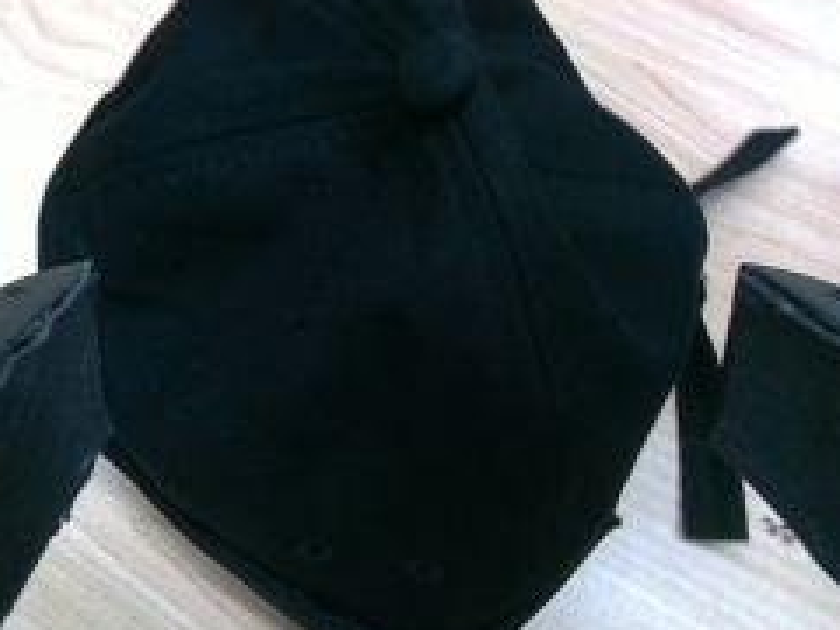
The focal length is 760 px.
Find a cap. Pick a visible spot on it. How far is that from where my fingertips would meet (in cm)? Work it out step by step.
Where the fingertips would meet: at (405, 295), depth: about 11.2 cm
Cap: at (376, 236), depth: about 15.1 cm
Forward = object depth - fingertip depth = 15.1 - 11.2 = 3.9 cm
Right of the fingertips: about -0.3 cm
Down from the fingertips: about -0.9 cm
Straight-line distance = sqrt(forward^2 + right^2 + down^2) = sqrt(3.9^2 + (-0.3)^2 + (-0.9)^2) = 4.0 cm
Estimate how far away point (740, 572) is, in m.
0.217
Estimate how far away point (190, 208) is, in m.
0.167
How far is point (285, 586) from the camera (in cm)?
17.2
